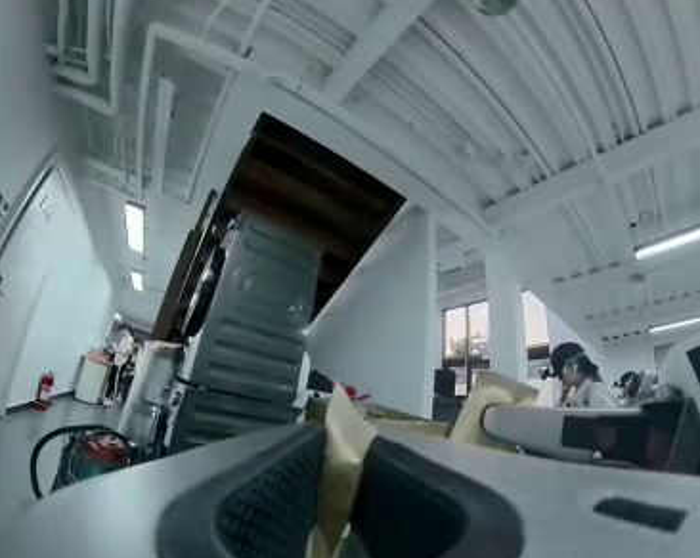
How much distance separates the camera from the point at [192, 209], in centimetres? 244.5
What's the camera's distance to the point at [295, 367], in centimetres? 124.3
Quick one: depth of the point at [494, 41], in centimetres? 122.7
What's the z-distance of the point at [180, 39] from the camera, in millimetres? 1013
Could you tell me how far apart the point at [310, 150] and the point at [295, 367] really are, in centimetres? 147.1
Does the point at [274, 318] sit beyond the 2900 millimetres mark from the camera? nope
